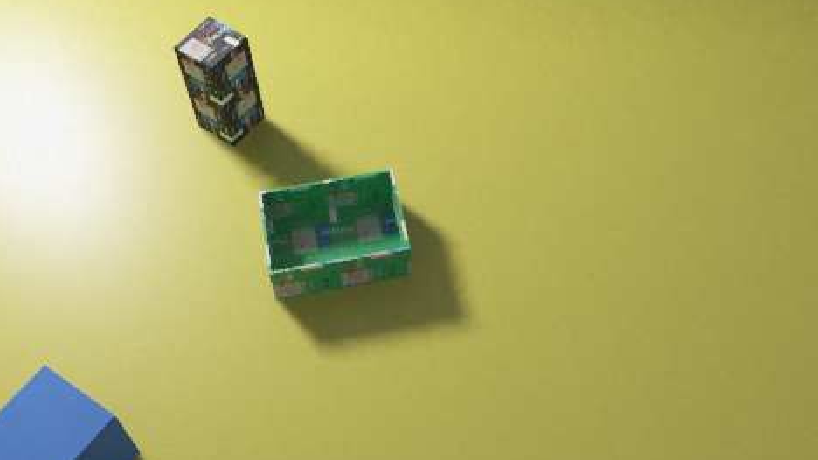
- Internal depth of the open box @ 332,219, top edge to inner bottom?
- 1.5 inches
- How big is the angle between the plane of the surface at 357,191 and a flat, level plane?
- 90 deg
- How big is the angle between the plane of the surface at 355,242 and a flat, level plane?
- 0 deg
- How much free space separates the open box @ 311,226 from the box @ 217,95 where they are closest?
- 3.4 inches
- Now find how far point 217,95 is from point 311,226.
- 5.4 inches
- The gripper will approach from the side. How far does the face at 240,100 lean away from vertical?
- 0 deg
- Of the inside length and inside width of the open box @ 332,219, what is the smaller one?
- 3.0 inches
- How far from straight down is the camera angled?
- 33 deg
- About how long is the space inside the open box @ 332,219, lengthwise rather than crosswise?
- 4.2 inches
